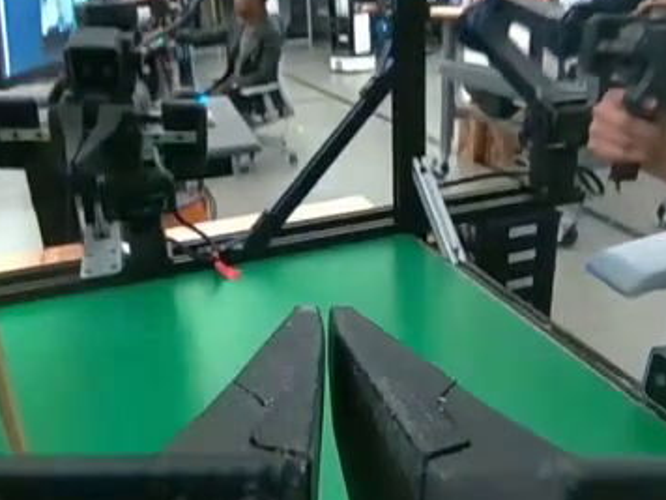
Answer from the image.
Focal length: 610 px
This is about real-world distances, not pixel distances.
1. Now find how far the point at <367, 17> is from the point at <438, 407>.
roughly 5182 millimeters
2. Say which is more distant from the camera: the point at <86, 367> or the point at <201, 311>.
the point at <201, 311>
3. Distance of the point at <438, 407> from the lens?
roughly 71 millimeters
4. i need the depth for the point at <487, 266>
roughly 944 millimeters
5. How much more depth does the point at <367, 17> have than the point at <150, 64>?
roughly 4361 millimeters
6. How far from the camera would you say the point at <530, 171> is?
roughly 945 millimeters
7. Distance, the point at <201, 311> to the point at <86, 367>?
roughly 143 millimeters
